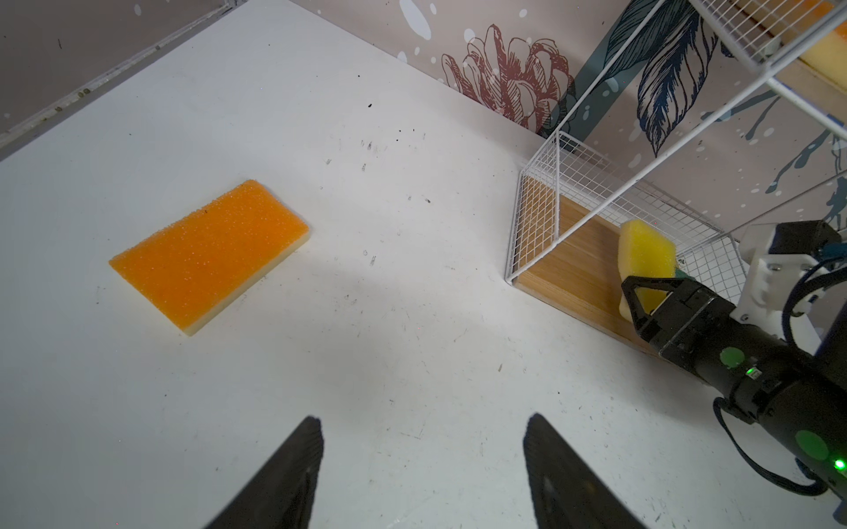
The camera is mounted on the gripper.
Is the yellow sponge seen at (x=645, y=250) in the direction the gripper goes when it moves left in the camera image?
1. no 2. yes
1.

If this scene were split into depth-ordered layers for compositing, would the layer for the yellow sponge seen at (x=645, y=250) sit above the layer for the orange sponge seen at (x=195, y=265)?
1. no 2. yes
1.

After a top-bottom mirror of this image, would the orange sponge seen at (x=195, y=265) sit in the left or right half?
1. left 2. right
1.

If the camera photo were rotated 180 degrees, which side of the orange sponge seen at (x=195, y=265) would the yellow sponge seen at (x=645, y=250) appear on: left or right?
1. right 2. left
2.

